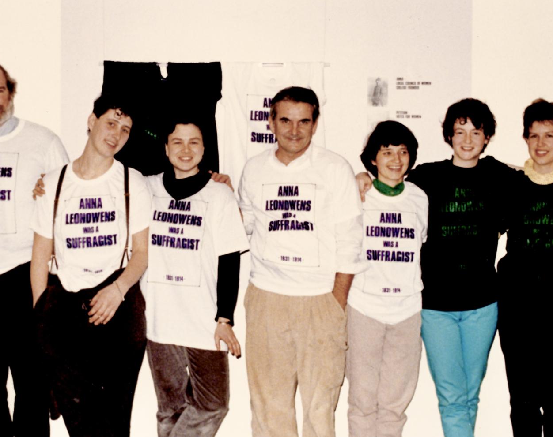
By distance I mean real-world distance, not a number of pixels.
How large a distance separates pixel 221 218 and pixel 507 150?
152 centimetres

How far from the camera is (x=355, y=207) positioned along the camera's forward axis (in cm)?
342

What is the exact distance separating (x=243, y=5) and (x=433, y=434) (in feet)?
7.23

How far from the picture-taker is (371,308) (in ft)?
11.7

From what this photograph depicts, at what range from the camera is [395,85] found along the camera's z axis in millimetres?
4022

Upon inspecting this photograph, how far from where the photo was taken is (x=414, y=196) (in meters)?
3.61

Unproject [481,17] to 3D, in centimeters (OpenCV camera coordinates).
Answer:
(94, -93, 407)

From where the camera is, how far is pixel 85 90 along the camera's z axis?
3.90 m

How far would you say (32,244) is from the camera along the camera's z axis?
338cm

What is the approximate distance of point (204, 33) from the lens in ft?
13.0

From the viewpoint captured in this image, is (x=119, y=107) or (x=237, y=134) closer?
(x=119, y=107)

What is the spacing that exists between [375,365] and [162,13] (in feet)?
6.12

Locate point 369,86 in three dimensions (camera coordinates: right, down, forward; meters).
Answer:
(0.43, -0.61, 4.01)

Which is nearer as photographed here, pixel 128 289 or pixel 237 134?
pixel 128 289

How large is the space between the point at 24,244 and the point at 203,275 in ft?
2.53

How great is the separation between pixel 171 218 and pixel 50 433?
1.23m

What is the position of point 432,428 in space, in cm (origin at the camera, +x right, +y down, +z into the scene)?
(73, 100, 405)

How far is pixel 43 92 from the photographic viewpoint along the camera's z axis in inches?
154

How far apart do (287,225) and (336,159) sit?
338 millimetres

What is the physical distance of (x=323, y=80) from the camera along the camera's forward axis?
13.1 ft
